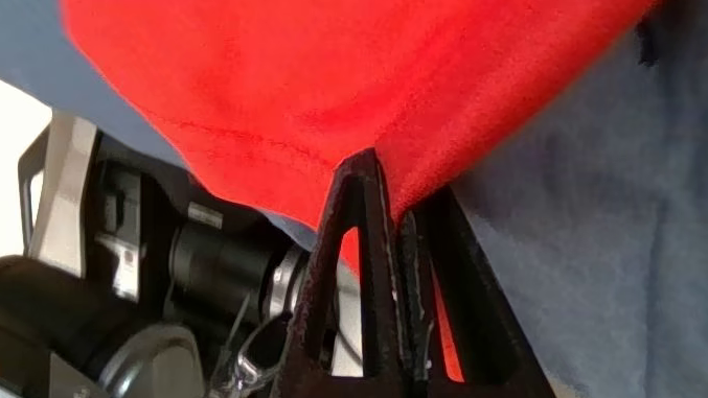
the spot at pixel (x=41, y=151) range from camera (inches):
31
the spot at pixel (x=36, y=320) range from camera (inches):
19
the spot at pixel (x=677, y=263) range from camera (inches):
6
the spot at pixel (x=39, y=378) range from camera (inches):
16
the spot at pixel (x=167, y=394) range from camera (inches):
20
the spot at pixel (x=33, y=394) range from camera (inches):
15
